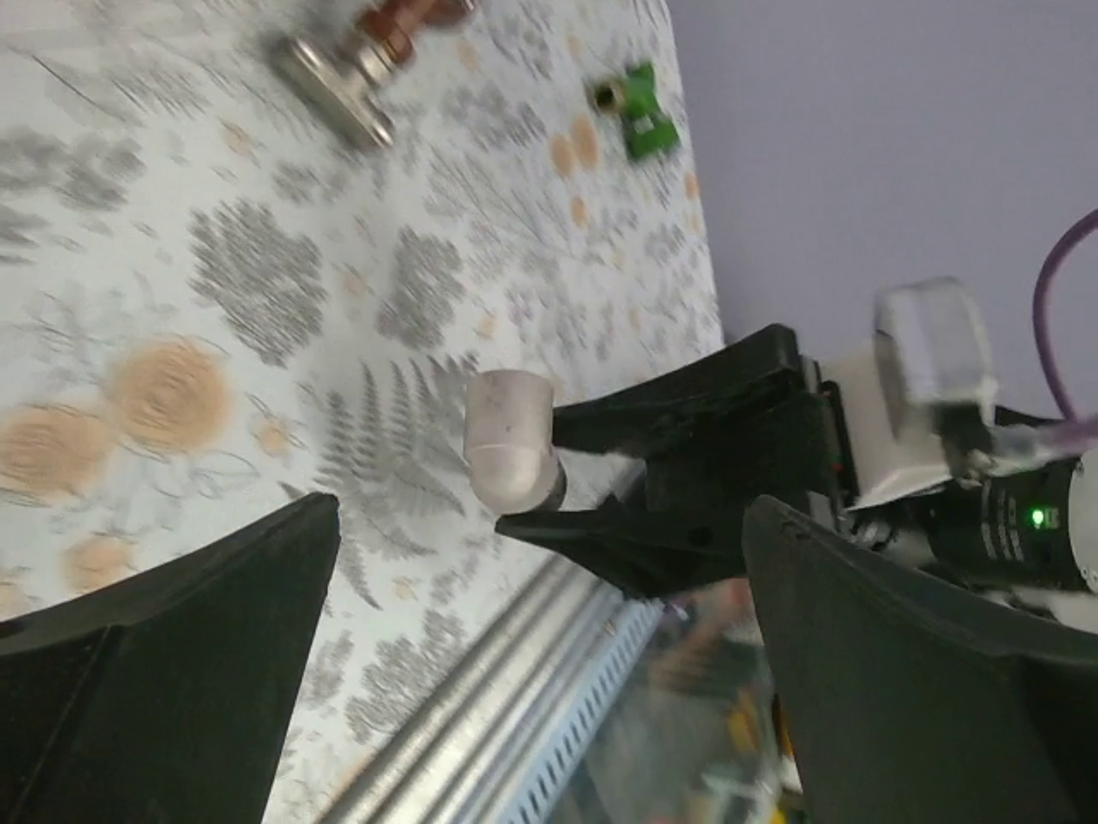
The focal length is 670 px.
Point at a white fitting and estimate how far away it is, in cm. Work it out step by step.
Pixel: (508, 402)
Endpoints: (502, 371), (517, 511)
Size in pixels = √((517 − 502)² + (511 − 371)²) = 141 px
True size ≈ 5.3 cm
Distance from the camera = focal length × true size ÷ size in pixels = 670 × 5.3 ÷ 141 = 25.2 cm
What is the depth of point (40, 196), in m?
0.195
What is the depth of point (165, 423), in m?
0.224
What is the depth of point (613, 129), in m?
0.527
